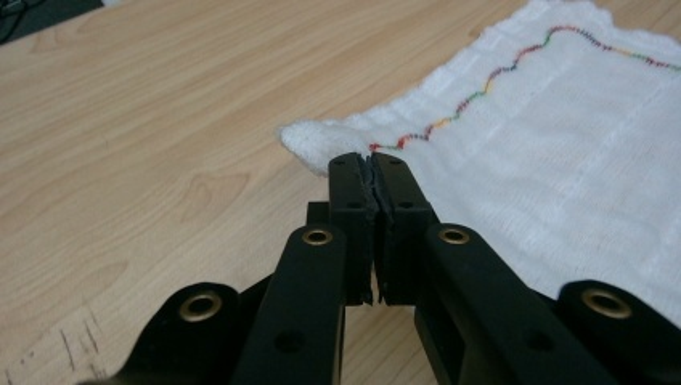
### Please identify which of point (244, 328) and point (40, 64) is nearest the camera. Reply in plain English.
Point (244, 328) is closest.

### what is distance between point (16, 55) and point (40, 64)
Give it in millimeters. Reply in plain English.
I get 20 mm.

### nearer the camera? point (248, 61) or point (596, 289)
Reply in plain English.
It looks like point (596, 289) is nearer.

